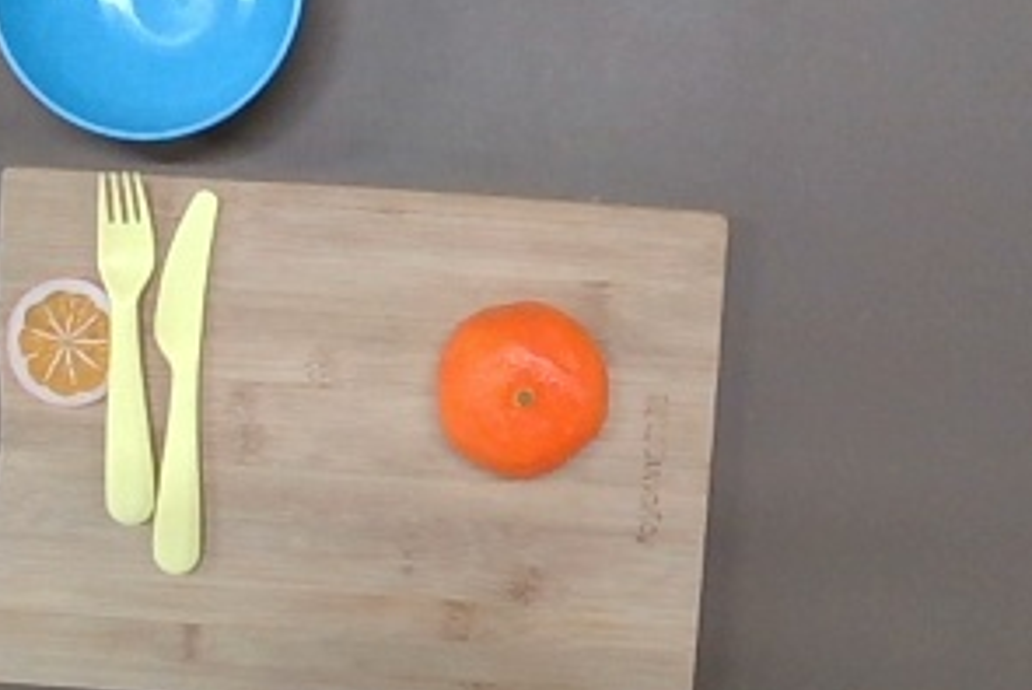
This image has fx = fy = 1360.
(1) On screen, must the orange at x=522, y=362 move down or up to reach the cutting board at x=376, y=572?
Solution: down
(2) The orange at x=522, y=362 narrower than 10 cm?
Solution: Yes.
